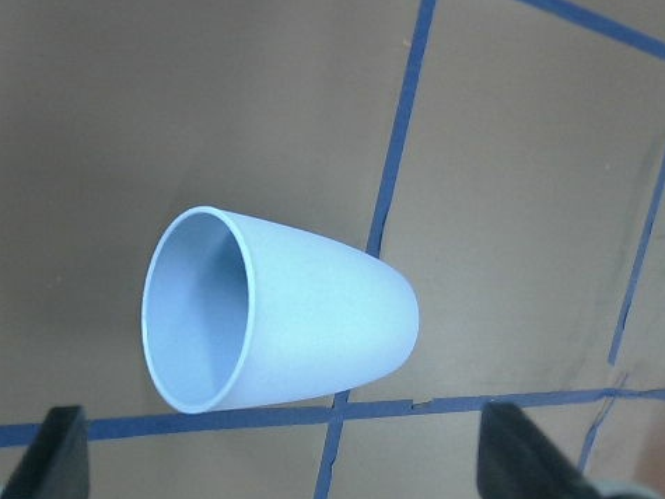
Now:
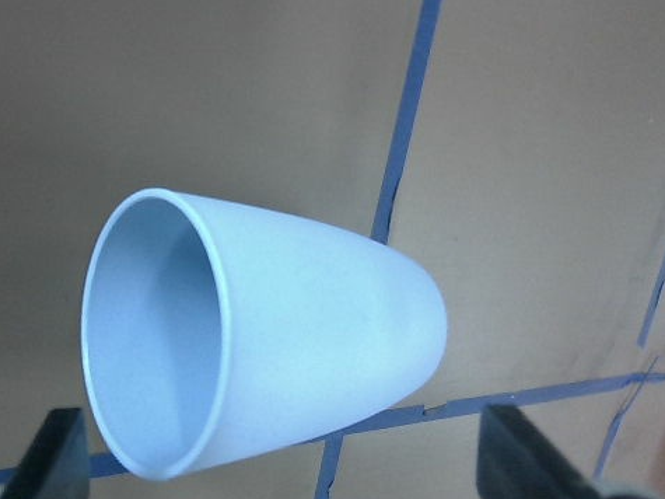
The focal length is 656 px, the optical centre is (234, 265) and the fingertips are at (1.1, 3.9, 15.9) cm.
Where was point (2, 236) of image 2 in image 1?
[86, 242]
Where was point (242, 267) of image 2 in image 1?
[267, 265]
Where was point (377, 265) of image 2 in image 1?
[369, 272]
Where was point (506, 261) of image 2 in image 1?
[481, 280]
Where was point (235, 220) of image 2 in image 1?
[263, 231]
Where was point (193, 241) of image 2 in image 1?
[231, 246]
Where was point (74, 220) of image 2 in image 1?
[140, 232]
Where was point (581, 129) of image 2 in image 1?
[545, 174]
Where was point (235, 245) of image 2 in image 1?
[262, 250]
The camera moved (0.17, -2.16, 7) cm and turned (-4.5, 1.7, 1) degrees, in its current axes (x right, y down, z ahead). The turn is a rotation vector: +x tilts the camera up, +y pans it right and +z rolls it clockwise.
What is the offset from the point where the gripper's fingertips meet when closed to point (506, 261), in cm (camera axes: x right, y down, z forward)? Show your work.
Same point in image 1: (481, 280)
Lens distortion: small
Corrected for the turn = (481, 280) rotated by (4.5, -1.7, -1) degrees = (459, 224)
Parallax in x = 459 - 506 = -47 px
Pixels from centre = 459 - 234 = 225 px
Depth = (focal length * move right - pixels from centre * move ahead) / parallax = (656 * 0.17 - 225 * 7) / (-47) = (111.52 - 1575) / (-47) = -1463.48 / (-47) = 31.1 cm
Right of the camera = (x - centre x) * depth / focal length = (506 - 234) * 31.1 / 656 = 12.9 cm
Down from the camera = (y - centre y) * depth / focal length = (261 - 265) * 31.1 / 656 = -0.2 cm
From the fingertips = (right, down, depth) - fingertips = (12.9, -0.2, 31.1) - (1.1, 3.9, 15.9) = (11.8, -4.1, 15.2) cm
Between the fingers? no
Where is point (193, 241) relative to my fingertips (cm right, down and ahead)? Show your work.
Same point in image 1: (231, 246)
Lens distortion: small
Corrected for the turn = (231, 246) rotated by (4.5, -1.7, -1) degrees = (211, 194)
Parallax in y = 194 - 241 = -47 px
Pixels from centre = 194 - 265 = -71 px
Depth = (focal length * move down - pixels from centre * move ahead) / parallax = (656 * (-2.16) - (-71) * 7) / (-47) = (-1416.96 - (-497)) / (-47) = -919.96 / (-47) = 19.6 cm
Right of the camera = (x - centre x) * depth / focal length = (193 - 234) * 19.6 / 656 = -1.2 cm
Down from the camera = (y - centre y) * depth / focal length = (241 - 265) * 19.6 / 656 = -0.7 cm
From the fingertips = (right, down, depth) - fingertips = (-1.2, -0.7, 19.6) - (1.1, 3.9, 15.9) = (-2.3, -4.6, 3.7) cm
Between the fingers? no
